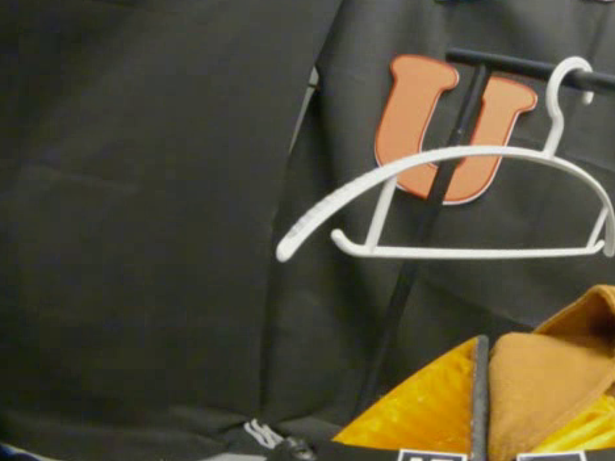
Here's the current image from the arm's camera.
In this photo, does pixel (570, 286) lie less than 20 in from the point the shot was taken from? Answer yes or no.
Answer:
No
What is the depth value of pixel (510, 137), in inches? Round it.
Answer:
Pixel (510, 137) is at a depth of 26 in.
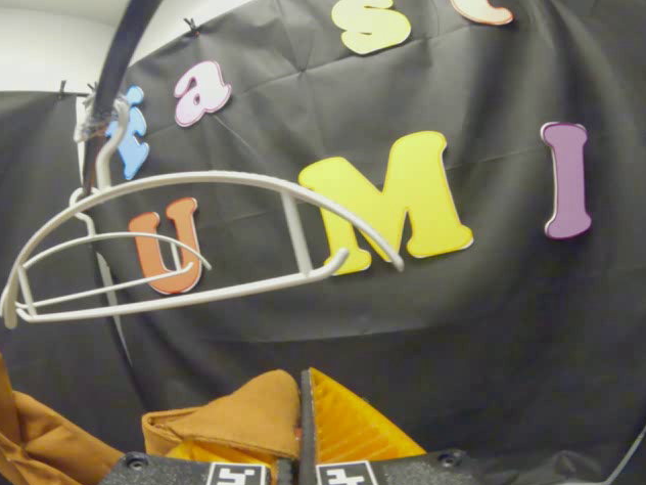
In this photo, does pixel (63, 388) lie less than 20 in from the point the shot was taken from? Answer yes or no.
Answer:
No
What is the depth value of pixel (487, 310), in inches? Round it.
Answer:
Pixel (487, 310) is at a depth of 27 in.
